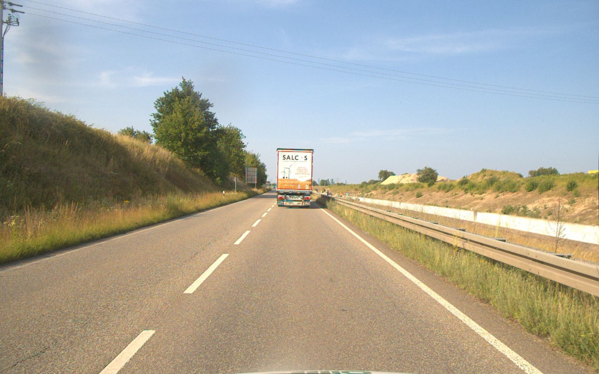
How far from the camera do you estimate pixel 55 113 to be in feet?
105

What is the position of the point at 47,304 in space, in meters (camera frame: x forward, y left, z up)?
(6.53, 3.32, -1.49)

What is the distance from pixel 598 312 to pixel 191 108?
6365 cm

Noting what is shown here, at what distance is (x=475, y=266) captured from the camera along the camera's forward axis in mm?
8303

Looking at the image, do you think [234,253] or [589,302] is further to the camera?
[234,253]

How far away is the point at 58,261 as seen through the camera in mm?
10566

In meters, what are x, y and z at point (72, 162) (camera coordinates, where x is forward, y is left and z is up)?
(27.37, 12.58, 1.12)

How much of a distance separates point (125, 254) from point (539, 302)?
346 inches

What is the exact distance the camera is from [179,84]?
66504mm

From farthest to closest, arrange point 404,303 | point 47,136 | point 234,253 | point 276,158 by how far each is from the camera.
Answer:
1. point 276,158
2. point 47,136
3. point 234,253
4. point 404,303

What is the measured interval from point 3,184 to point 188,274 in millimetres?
12481

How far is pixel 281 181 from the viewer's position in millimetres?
34764

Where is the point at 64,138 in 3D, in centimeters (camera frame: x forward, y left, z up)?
(2937, 1400, 255)

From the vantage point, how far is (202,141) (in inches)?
2390

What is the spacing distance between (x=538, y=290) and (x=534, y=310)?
0.94 metres

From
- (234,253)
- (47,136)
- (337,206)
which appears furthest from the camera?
(337,206)

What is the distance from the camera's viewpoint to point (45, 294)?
7221mm

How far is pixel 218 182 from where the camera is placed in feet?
227

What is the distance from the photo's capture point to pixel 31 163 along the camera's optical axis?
67.2 ft

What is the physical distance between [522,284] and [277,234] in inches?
407

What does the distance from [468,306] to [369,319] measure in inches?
61.6

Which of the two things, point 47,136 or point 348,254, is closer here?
point 348,254

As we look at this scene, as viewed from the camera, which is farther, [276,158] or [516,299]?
[276,158]
